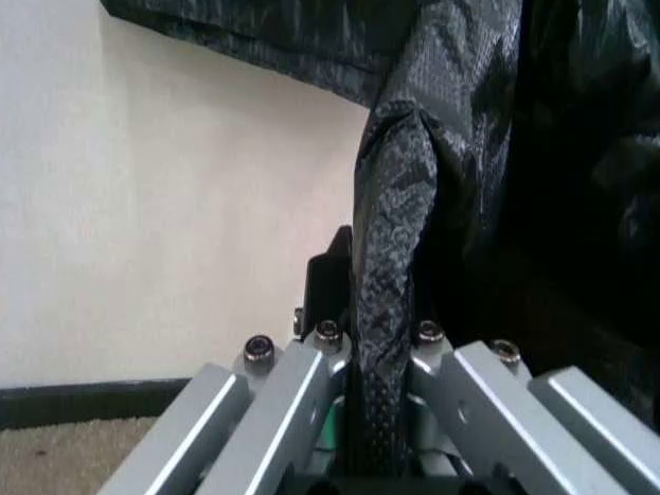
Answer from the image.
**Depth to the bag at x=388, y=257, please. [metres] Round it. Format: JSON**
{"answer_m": 0.09}

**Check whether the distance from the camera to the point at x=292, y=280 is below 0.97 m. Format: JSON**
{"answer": true}

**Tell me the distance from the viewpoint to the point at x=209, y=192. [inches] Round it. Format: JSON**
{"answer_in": 16}

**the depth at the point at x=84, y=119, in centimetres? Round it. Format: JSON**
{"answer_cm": 33}

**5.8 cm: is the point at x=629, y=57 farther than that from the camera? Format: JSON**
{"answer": true}

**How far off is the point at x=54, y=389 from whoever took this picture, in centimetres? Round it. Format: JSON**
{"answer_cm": 44}

